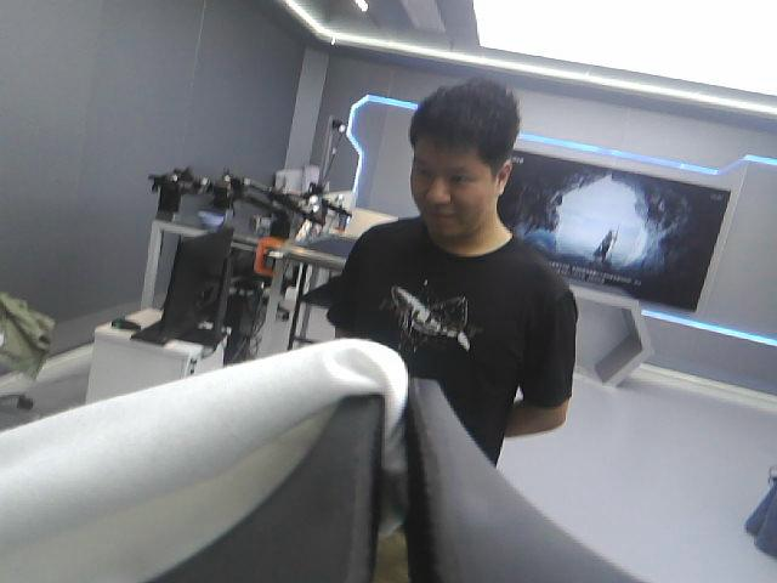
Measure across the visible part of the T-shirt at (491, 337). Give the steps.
Physical size ≈ 50.5 cm
Edge pixels: (368, 231), (564, 400)
Apparent size = √((564 − 368)² + (400 − 231)²) = 259 px
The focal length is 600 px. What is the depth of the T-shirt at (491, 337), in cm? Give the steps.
Distance = focal length × physical size / apparent size = 600 × 50.5 / 259 = 117.0 cm
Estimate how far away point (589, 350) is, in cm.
553.0
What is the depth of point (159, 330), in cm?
245.5
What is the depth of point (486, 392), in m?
1.120
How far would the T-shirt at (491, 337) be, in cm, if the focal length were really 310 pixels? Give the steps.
Distance = focal length × physical size / apparent size = 310 × 50.5 / 259 = 60.4 cm
